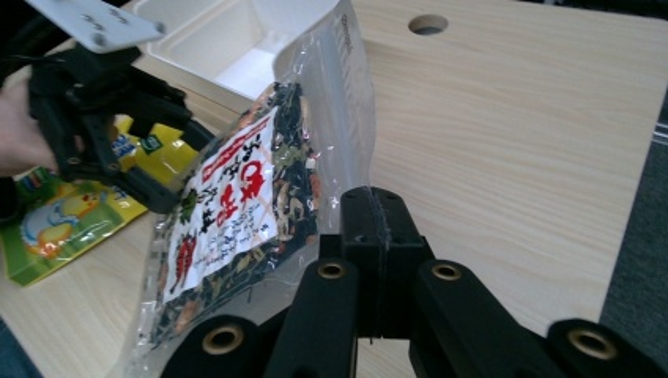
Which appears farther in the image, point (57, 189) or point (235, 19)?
point (235, 19)

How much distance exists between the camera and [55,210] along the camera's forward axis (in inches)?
12.66

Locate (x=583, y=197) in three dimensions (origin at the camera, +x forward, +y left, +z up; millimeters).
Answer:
(263, -195, -6)

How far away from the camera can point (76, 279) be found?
30.1cm

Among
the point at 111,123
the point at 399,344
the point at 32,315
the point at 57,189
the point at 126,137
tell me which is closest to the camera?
the point at 399,344

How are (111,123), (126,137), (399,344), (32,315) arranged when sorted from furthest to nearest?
1. (126,137)
2. (32,315)
3. (111,123)
4. (399,344)

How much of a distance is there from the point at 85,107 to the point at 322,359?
26.4 centimetres

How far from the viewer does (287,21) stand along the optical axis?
41.4cm

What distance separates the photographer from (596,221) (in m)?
0.251

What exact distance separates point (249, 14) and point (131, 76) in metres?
0.219

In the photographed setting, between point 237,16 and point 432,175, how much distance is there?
1.037ft

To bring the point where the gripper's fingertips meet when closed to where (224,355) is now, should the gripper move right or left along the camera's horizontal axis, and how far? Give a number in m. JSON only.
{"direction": "left", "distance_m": 0.026}

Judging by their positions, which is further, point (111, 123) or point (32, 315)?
point (32, 315)

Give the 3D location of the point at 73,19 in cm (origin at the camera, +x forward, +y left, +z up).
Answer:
(20.8, 15.9, 10.4)

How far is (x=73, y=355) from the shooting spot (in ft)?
0.857

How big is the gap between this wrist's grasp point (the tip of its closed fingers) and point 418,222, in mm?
174

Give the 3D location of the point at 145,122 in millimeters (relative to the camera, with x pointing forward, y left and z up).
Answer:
(288, 158, 58)

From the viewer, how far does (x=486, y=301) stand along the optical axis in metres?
0.062

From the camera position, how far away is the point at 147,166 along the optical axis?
34.4 cm

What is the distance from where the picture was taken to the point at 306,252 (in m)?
0.163

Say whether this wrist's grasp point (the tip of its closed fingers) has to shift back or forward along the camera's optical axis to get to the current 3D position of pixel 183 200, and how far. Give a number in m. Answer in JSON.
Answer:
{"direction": "forward", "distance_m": 0.124}

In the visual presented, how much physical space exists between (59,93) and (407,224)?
0.261m

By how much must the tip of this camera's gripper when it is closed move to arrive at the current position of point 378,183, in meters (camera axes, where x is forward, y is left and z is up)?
(0.190, -0.031, 0.014)

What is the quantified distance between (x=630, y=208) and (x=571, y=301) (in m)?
0.093

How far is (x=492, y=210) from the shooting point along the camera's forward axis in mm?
271

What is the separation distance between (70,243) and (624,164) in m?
0.478

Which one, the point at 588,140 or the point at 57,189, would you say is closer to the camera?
the point at 588,140
